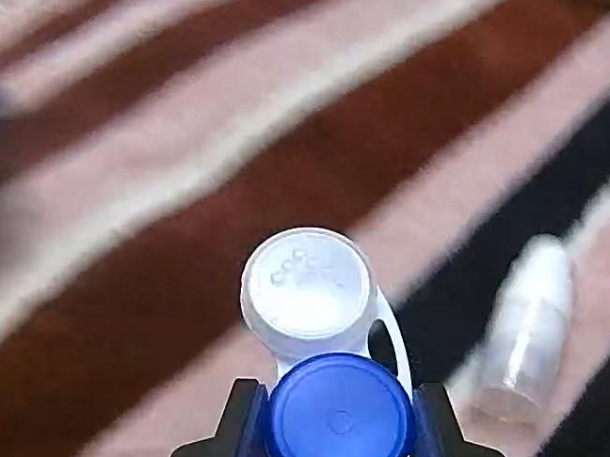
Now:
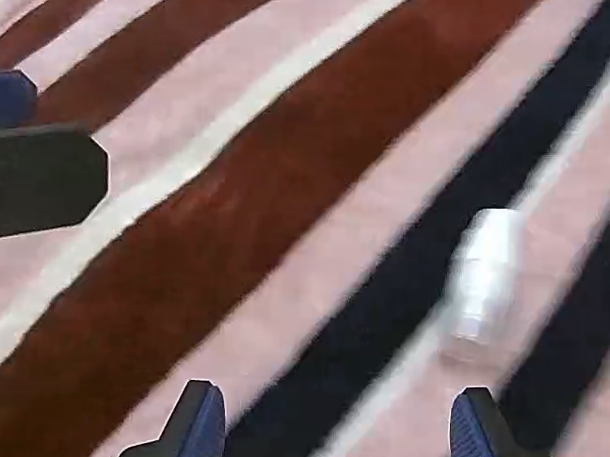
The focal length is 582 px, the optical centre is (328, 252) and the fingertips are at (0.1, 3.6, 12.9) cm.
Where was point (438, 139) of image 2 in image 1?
[479, 169]
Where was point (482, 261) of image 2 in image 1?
[529, 304]
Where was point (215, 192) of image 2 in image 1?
[224, 205]
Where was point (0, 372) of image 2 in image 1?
out of view
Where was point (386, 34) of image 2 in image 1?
[425, 54]
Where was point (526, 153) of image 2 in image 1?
[577, 190]
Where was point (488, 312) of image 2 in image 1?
[533, 361]
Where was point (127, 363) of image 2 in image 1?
[103, 382]
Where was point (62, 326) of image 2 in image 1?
[38, 335]
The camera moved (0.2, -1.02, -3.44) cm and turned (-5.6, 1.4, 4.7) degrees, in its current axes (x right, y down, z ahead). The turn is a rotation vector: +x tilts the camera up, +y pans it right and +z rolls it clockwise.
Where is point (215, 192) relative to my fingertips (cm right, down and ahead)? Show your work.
In image 1: (224, 205)
Lens distortion: small
Without the rotation = (224, 205) rotated by (5.6, -1.4, -4.7) degrees = (202, 156)
Disparity in y = 156 - 192 = -36 px
Pixels from centre = 156 - 252 = -96 px
Depth = (focal length * move down - pixels from centre * move ahead) / disparity = (582 * (-1.02) - (-96) * (-3.44)) / (-36) = (-593.64 - 330.24) / (-36) = -923.88 / (-36) = 25.7 cm
Right of the camera = (x - centre x) * depth / focal length = (215 - 328) * 25.7 / 582 = -5.0 cm
Down from the camera = (y - centre y) * depth / focal length = (192 - 252) * 25.7 / 582 = -2.6 cm
From the fingertips = (right, down, depth) - fingertips = (-5.0, -2.6, 25.7) - (0.1, 3.6, 12.9) = (-5.1, -6.2, 12.8) cm
Between the fingers? no
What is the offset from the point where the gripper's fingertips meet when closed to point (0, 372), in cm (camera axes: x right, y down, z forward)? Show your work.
In image 1: out of view, so can't triangulate
Depth by eye ~ 22.2 cm
Right of the camera ~ -14.4 cm
Down from the camera ~ 5.3 cm
From the fingertips = (right, down, depth) - fingertips = (-14.4, 5.3, 22.2) - (0.1, 3.6, 12.9) = (-14.5, 1.7, 9.3) cm
Between the fingers? no
